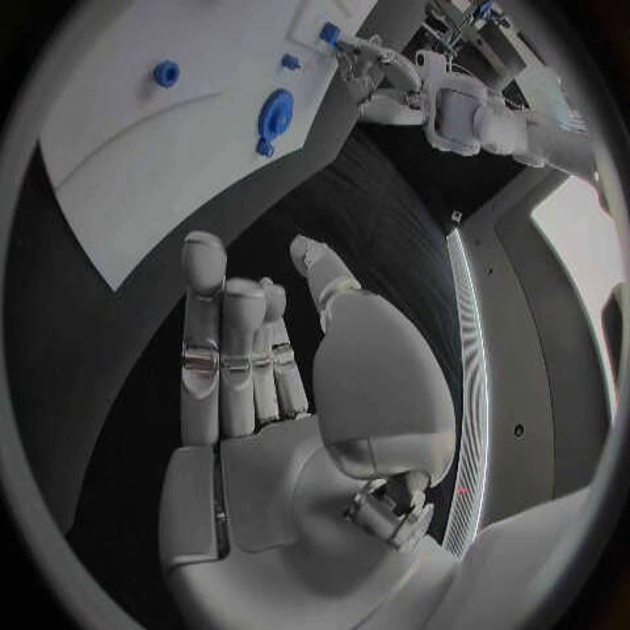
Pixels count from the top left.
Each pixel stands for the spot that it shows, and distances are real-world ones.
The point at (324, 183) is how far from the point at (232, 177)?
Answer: 45.4 in
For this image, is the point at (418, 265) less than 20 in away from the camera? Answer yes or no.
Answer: No
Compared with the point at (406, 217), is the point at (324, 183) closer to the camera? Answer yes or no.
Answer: Yes
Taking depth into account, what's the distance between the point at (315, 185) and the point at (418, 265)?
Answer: 39.2 in
